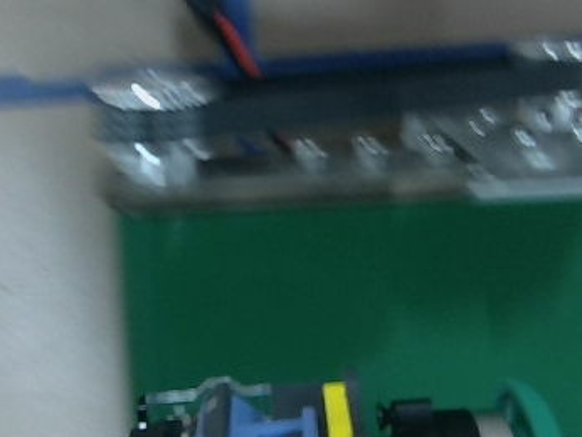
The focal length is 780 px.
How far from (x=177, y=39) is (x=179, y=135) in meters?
0.067

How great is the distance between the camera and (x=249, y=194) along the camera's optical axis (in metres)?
0.170

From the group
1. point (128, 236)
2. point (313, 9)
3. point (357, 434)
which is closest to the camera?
point (357, 434)

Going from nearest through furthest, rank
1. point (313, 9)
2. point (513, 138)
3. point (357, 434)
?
point (357, 434) → point (513, 138) → point (313, 9)

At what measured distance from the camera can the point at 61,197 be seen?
238 mm

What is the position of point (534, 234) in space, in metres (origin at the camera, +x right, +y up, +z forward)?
(0.055, -0.004, 0.180)

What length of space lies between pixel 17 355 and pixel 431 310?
14.3 cm

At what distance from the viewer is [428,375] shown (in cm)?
19.1

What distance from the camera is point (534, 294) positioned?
0.609 ft

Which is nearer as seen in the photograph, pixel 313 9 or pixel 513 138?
pixel 513 138

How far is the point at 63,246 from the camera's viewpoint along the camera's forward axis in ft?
0.800

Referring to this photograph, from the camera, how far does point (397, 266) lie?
17.9cm

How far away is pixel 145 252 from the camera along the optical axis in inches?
6.83

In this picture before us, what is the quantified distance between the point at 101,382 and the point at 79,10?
0.122 metres

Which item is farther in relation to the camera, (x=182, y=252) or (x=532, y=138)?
(x=532, y=138)

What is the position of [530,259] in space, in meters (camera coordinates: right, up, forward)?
(0.055, -0.009, 0.182)

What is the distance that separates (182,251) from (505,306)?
0.077 meters

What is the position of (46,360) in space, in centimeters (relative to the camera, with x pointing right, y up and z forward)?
(-8.1, -4.7, 25.7)

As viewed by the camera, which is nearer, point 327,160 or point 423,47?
point 327,160

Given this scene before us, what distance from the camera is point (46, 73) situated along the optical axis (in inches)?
8.83

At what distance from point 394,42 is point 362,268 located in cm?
8.4

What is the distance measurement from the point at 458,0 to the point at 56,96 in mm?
122

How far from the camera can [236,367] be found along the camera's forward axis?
18.5 cm
